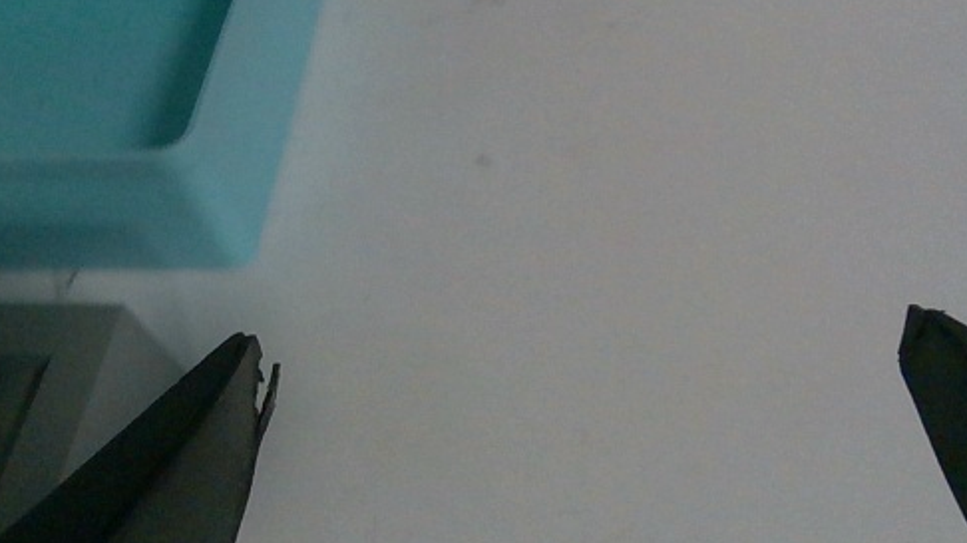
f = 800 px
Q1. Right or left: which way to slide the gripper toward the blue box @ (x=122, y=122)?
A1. left

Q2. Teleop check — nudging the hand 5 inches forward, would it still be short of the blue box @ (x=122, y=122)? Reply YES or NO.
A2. YES

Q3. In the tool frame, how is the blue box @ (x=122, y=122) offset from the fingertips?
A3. left: 8.5 inches; down: 5.4 inches; forward: 12.8 inches

